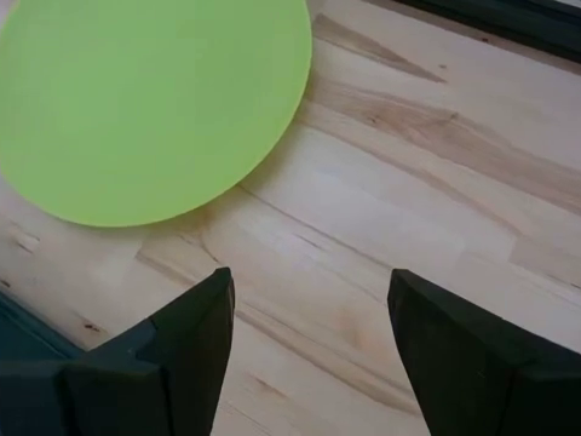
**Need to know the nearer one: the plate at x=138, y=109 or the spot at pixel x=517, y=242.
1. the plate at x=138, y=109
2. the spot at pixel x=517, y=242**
2

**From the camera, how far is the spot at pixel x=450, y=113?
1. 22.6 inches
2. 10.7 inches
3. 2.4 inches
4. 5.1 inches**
2

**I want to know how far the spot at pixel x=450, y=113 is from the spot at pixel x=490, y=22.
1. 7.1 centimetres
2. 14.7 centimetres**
1

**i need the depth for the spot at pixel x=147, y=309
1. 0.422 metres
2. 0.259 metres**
2

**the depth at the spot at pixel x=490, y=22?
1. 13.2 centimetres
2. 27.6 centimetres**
2

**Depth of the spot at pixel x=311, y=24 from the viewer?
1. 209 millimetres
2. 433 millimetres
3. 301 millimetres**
3

